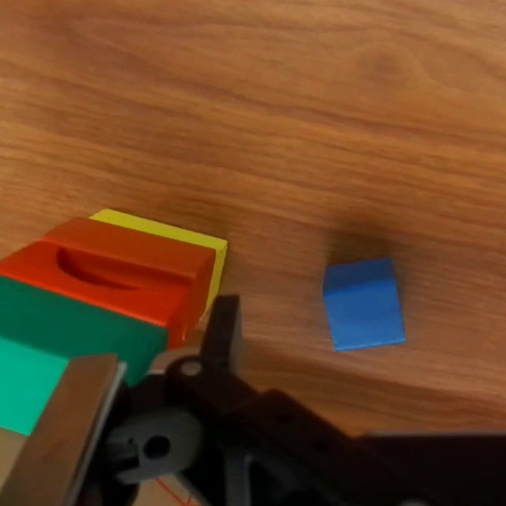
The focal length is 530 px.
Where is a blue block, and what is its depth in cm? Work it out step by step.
Location: (359, 283)
Edges: (355, 262), (369, 346)
Apparent size = sqrt((369 - 355)^2 + (346 - 262)^2) = 85 px
Real size ≈ 3.7 cm
Depth = focal length * real size / apparent size = 530 * 3.7 / 85 = 23.1 cm
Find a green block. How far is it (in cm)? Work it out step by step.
Location: (3, 332)
Edges: (11, 429), (54, 293)
Apparent size = sqrt((54 - 11)^2 + (429 - 293)^2) = 143 px
Real size ≈ 4.0 cm
Depth = focal length * real size / apparent size = 530 * 4.0 / 143 = 14.8 cm
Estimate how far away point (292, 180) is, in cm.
23.7
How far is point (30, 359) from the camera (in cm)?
14.1
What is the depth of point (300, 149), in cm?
23.2
